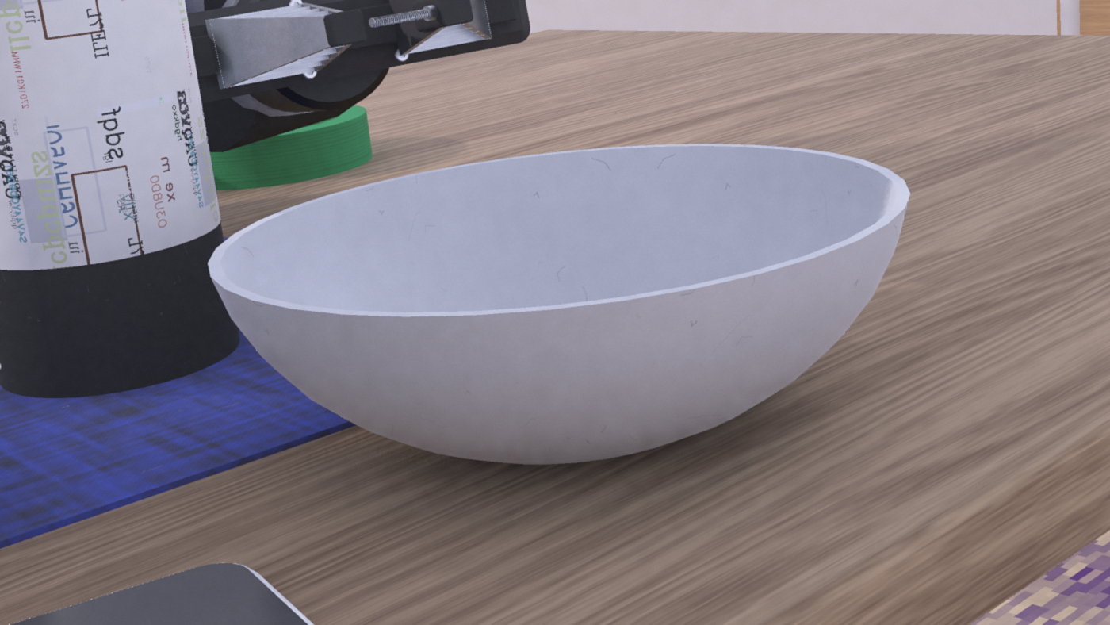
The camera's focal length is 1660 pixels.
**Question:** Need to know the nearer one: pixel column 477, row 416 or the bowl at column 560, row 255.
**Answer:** pixel column 477, row 416

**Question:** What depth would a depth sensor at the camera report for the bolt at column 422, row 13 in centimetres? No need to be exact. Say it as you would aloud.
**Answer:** fifty-three centimetres

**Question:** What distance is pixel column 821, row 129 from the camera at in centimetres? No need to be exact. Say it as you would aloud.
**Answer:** eighty centimetres

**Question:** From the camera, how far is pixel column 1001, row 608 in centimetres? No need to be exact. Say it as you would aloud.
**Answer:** two hundred fifteen centimetres

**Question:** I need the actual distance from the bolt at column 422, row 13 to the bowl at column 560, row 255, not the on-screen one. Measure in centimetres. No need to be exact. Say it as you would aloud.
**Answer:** nine centimetres

